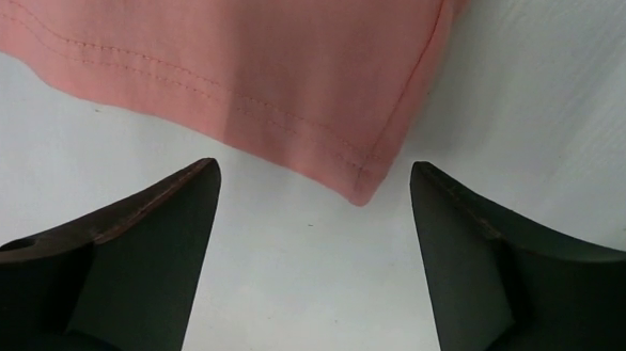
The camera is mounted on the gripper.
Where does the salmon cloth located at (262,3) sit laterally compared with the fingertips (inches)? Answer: left: 0.6 in
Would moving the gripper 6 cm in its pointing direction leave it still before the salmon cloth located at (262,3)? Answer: no
